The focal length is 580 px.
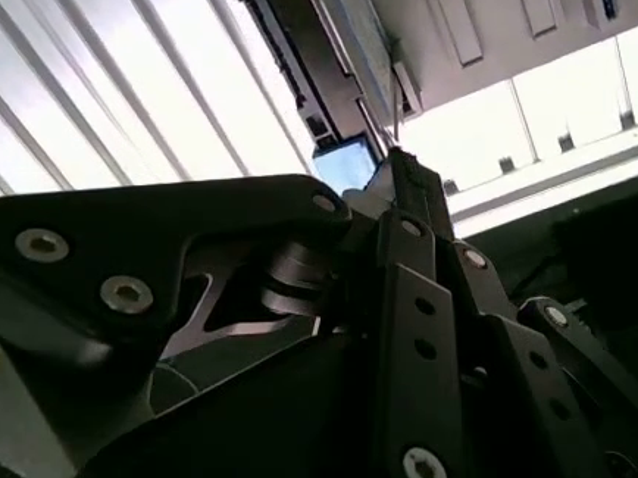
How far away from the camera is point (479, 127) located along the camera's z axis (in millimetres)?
361

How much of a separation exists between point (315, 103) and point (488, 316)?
4.73 inches

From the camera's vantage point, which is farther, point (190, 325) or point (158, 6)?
point (158, 6)

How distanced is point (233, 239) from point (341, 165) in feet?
0.379

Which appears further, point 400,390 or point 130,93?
point 130,93

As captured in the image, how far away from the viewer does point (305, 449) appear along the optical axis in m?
0.070

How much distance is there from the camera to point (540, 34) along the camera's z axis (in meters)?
0.309

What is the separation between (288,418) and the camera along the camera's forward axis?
0.239 ft

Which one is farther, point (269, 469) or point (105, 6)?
point (105, 6)

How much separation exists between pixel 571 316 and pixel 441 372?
0.171 ft

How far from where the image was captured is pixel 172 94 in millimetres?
367

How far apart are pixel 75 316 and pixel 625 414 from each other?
0.089m

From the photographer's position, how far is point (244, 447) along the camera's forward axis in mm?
67

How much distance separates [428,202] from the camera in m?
0.143

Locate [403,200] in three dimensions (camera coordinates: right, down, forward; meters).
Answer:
(0.021, -0.009, 0.140)

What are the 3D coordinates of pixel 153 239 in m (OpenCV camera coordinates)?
(-0.024, 0.000, 0.088)

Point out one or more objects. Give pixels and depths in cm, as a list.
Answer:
- disk (321, 19): 18.6 cm

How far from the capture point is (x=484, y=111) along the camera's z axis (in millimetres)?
354
